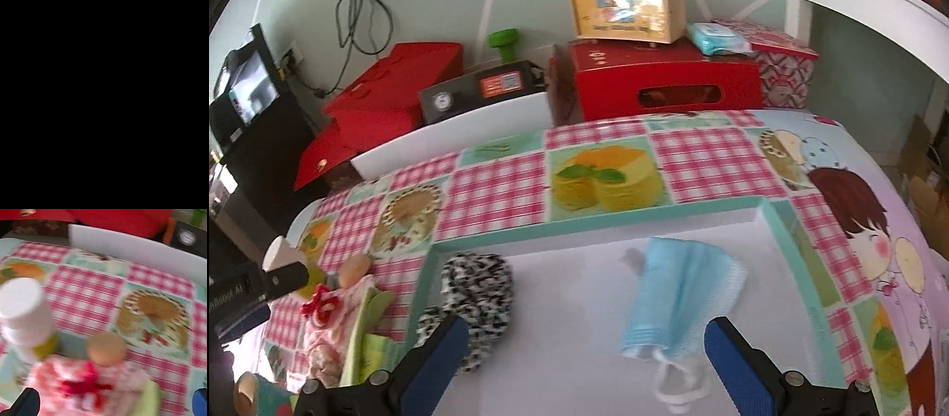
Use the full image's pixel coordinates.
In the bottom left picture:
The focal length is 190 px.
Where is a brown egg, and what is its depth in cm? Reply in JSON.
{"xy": [106, 348], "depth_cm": 23.1}
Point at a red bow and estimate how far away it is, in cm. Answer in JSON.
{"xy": [87, 385], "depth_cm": 16.7}
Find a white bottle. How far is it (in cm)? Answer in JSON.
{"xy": [23, 316], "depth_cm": 14.5}
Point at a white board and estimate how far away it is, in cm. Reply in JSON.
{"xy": [156, 260], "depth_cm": 37.0}
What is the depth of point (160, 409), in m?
0.211
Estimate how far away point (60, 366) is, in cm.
20.1
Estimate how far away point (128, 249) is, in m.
0.371
